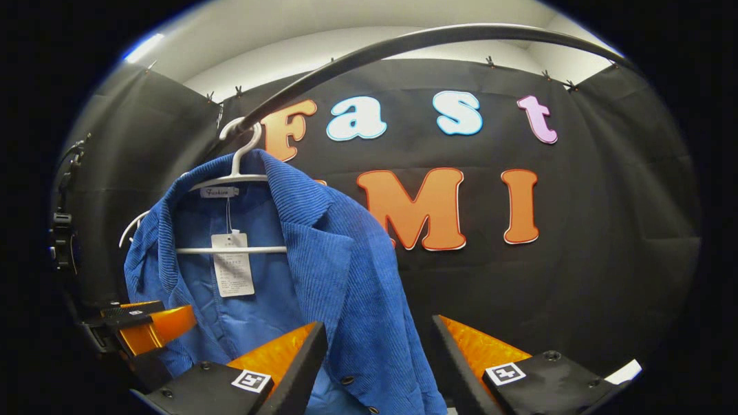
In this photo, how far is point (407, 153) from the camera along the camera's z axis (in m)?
0.79

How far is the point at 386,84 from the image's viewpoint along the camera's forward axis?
0.84 metres

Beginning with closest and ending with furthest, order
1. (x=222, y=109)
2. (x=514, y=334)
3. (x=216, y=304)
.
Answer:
(x=216, y=304), (x=514, y=334), (x=222, y=109)

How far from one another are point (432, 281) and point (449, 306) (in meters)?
0.14

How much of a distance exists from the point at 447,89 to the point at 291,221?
95.5cm

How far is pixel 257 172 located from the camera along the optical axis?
0.863ft

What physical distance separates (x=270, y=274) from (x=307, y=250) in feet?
0.30

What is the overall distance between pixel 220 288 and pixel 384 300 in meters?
0.23

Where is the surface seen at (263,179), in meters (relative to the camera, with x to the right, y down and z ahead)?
(-0.136, -0.043, 0.261)

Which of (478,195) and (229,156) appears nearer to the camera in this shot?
(229,156)

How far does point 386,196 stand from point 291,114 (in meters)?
0.57

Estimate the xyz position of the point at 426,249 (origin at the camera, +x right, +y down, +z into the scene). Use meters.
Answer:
(0.201, 0.165, 0.745)

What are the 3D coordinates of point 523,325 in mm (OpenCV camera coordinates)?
(667, 554, 642)

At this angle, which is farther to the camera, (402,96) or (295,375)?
(402,96)

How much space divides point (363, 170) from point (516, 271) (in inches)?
28.98

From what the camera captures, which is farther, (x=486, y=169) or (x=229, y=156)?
(x=486, y=169)

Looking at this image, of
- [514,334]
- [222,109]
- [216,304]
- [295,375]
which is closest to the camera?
[295,375]

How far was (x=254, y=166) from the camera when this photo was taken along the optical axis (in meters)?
0.26

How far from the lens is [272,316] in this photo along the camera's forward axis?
0.25m

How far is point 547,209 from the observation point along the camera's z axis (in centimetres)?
69.2

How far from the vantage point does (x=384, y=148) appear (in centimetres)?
79.6

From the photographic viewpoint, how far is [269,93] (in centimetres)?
83.1

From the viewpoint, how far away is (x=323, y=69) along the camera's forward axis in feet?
0.55
